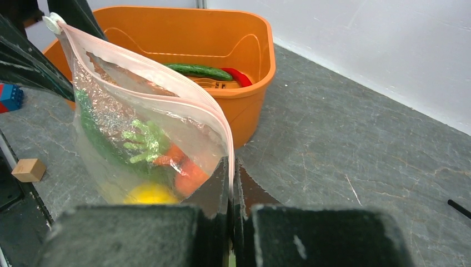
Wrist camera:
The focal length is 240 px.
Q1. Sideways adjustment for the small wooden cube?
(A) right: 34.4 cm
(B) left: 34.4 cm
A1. B

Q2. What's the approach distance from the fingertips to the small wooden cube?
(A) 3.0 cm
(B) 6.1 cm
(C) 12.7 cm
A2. C

